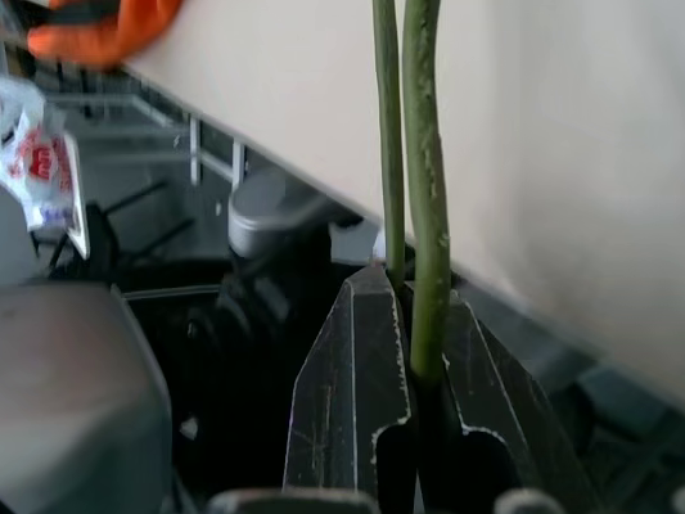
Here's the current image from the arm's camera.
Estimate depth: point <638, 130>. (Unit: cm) About 8.8 centimetres.
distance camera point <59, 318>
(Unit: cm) About 30.5 centimetres.
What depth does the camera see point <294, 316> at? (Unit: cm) About 36.0 centimetres.
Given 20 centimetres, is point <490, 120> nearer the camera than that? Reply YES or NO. YES.
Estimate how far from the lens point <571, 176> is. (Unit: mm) About 99 millimetres.
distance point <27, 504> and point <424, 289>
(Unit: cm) About 24.9 centimetres.
